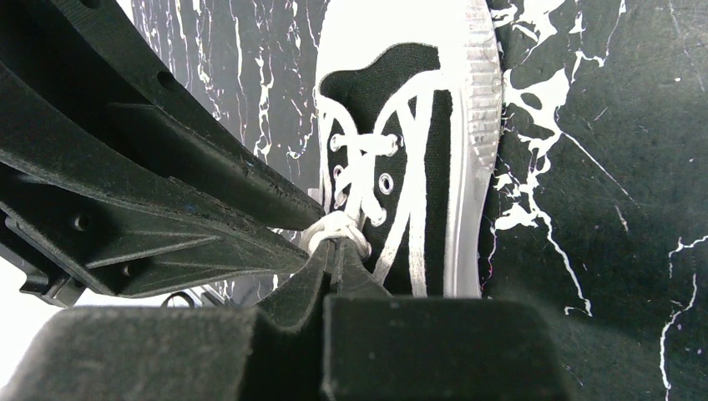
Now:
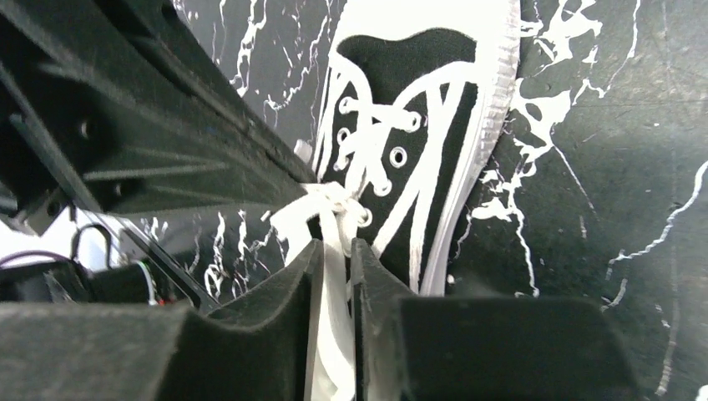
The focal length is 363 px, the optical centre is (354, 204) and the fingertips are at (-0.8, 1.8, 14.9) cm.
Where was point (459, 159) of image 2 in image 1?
[451, 171]
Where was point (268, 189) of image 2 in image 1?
[264, 254]
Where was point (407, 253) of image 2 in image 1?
[408, 283]
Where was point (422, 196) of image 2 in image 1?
[414, 219]
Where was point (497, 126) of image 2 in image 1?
[491, 127]
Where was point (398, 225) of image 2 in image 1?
[394, 253]
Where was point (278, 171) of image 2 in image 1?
[269, 235]
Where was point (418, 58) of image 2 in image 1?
[388, 79]
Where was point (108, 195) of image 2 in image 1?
[116, 279]
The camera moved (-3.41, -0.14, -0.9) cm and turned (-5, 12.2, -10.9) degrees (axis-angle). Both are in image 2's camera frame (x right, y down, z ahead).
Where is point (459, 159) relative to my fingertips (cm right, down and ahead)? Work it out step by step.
Match in image 1: (451, 171)
Lens distortion: small
Corrected for the turn = (451, 171) rotated by (5, -12.2, 10.9) degrees = (380, 152)
Disparity in x = 380 - 459 = -79 px
Pixels from centre = 380 - 354 = 26 px
Depth = (focal length · move right - pixels from centre · move ahead) / disparity = (363 · (-3.41) - 26 · (-0.9)) / (-79) = (-1237.83 - (-23.4)) / (-79) = -1214.43 / (-79) = 15.4 cm
Right of the camera = (x - centre x) · depth / focal length = (459 - 354) · 15.4 / 363 = 4.5 cm
Down from the camera = (y - centre y) · depth / focal length = (159 - 204) · 15.4 / 363 = -1.9 cm
From the fingertips = (right, down, depth) - fingertips = (4.5, -1.9, 15.4) - (-0.8, 1.8, 14.9) = (5.3, -3.7, 0.5) cm
Between the fingers? no
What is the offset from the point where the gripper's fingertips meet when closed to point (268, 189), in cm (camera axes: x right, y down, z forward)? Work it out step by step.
Match in image 1: (264, 254)
Lens distortion: small
Corrected for the turn = (264, 254) rotated by (5, -12.2, 10.9) degrees = (172, 198)
Disparity in x = 172 - 268 = -96 px
Pixels from centre = 172 - 354 = -182 px
Depth = (focal length · move right - pixels from centre · move ahead) / disparity = (363 · (-3.41) - (-182) · (-0.9)) / (-96) = (-1237.83 - 163.8) / (-96) = -1401.63 / (-96) = 14.6 cm
Right of the camera = (x - centre x) · depth / focal length = (268 - 354) · 14.6 / 363 = -3.5 cm
Down from the camera = (y - centre y) · depth / focal length = (189 - 204) · 14.6 / 363 = -0.6 cm
From the fingertips = (right, down, depth) - fingertips = (-3.5, -0.6, 14.6) - (-0.8, 1.8, 14.9) = (-2.7, -2.4, -0.3) cm
Between the fingers? no
